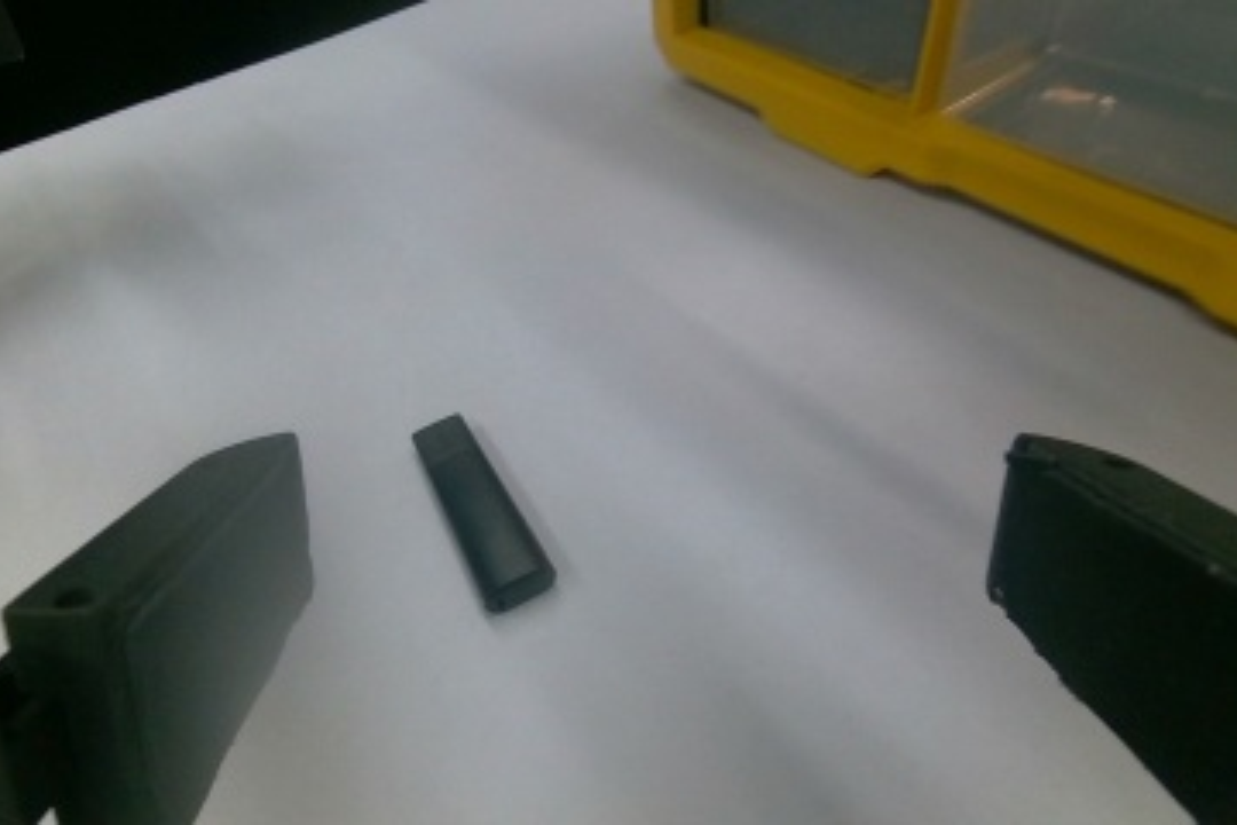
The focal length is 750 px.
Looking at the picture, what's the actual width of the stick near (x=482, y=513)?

Approx. 1.7 centimetres.

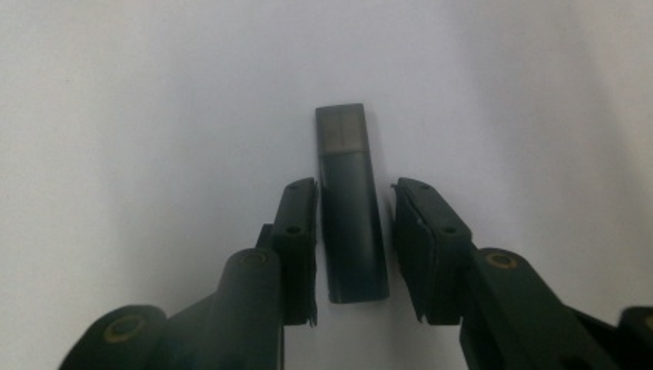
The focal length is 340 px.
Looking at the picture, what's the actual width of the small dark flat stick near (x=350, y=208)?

Approx. 1.5 centimetres.

